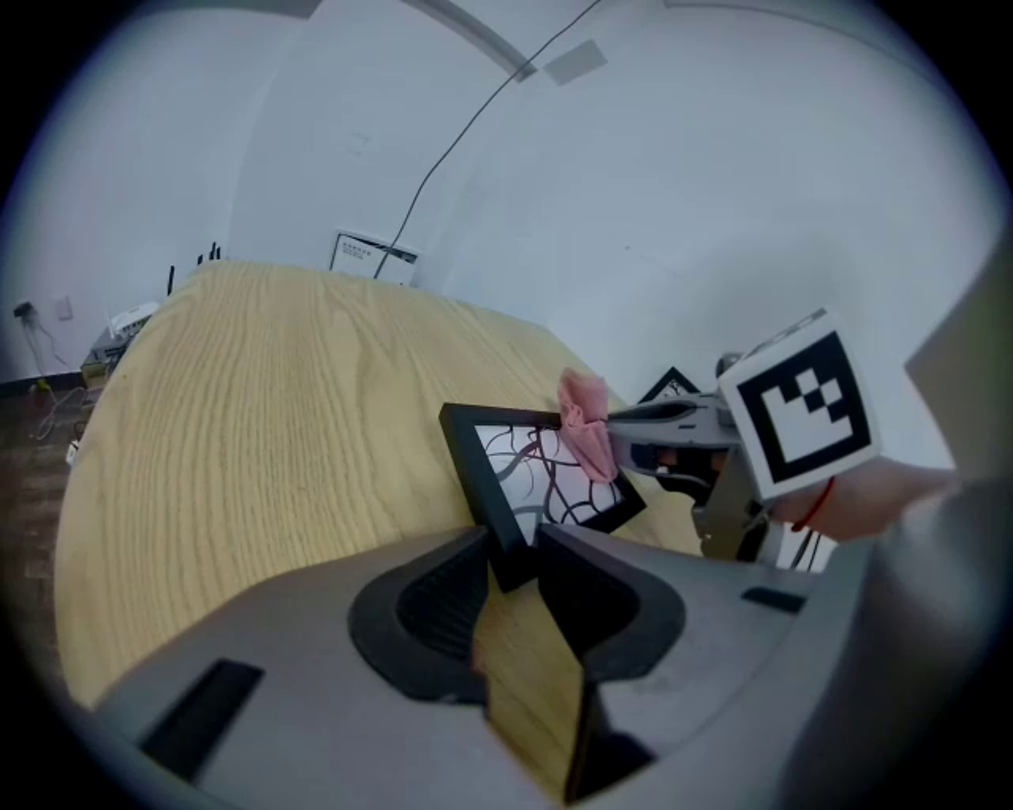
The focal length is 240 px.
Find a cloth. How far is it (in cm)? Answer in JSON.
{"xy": [589, 427], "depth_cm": 17.9}
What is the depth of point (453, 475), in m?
0.134
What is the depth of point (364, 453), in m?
0.114
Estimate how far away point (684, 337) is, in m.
0.355
